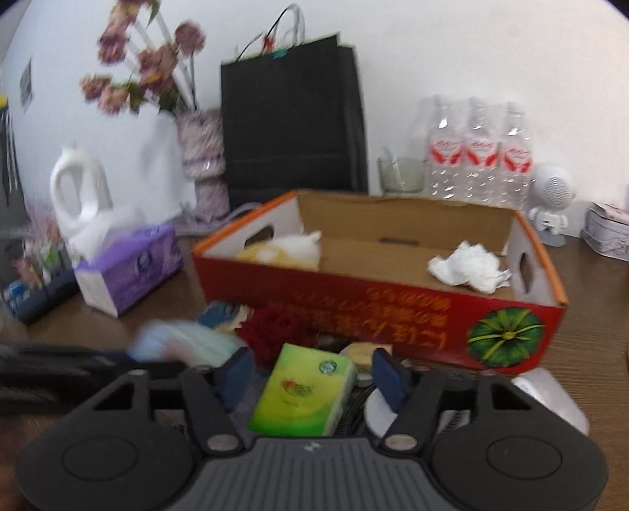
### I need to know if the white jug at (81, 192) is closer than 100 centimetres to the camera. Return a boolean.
true

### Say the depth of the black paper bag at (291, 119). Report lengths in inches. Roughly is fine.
19 inches

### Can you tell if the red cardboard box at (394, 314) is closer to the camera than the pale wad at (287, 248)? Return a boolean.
true

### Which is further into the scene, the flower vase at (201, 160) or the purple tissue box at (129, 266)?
the flower vase

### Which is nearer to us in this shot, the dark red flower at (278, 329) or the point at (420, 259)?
the dark red flower at (278, 329)

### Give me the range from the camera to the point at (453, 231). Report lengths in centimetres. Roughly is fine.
38 centimetres

